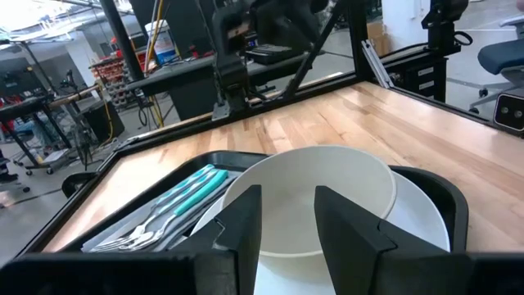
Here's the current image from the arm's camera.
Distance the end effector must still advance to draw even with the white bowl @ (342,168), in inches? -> 7.4
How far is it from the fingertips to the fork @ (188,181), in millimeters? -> 393
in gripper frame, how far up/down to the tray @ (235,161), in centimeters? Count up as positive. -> -13.6
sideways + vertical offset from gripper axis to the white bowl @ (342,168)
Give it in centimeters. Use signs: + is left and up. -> [-8.1, -7.1]
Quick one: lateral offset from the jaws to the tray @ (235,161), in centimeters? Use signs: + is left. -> 6.7
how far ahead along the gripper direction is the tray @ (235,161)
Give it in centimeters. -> 36.9
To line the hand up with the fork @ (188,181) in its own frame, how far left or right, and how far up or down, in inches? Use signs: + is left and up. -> [5.8, -6.2]
